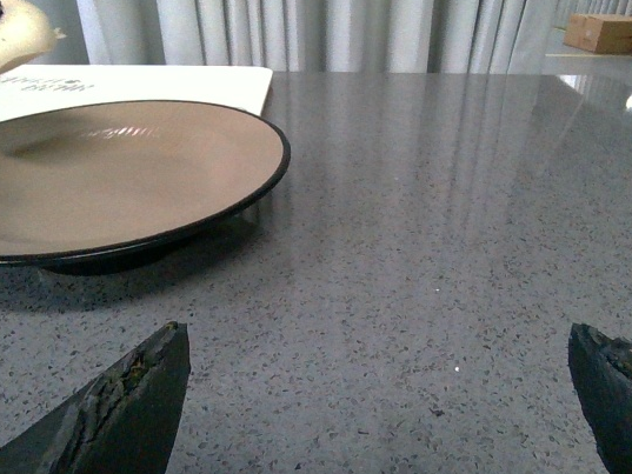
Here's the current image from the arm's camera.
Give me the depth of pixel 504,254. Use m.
0.280 m.
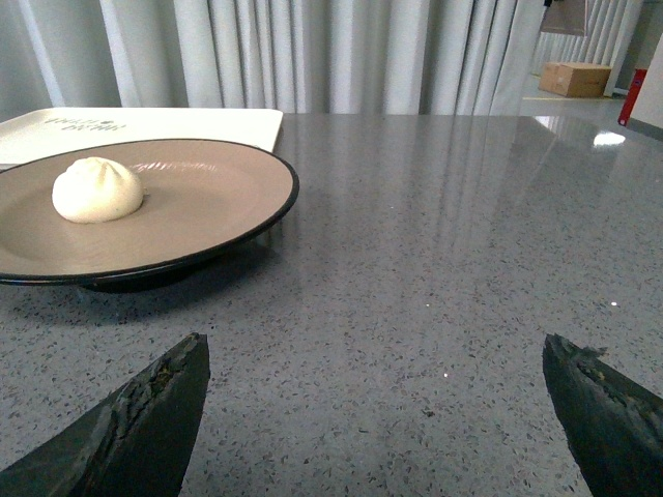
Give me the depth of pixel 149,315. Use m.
0.239 m.
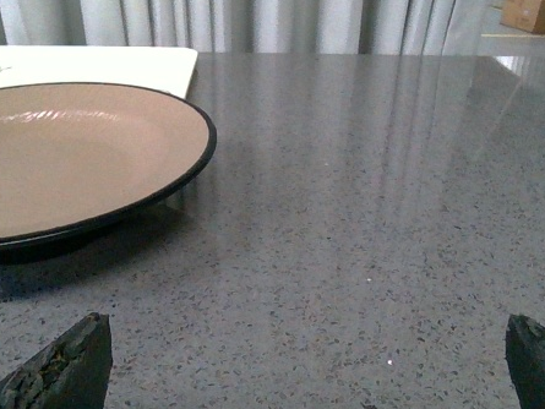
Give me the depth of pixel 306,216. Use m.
0.310 m.
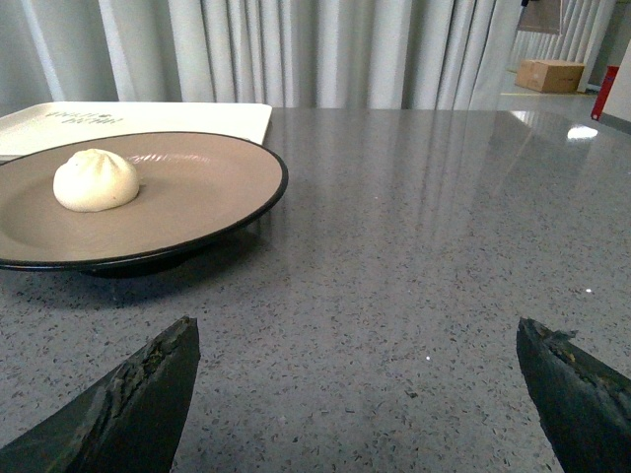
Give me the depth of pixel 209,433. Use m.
0.165 m.
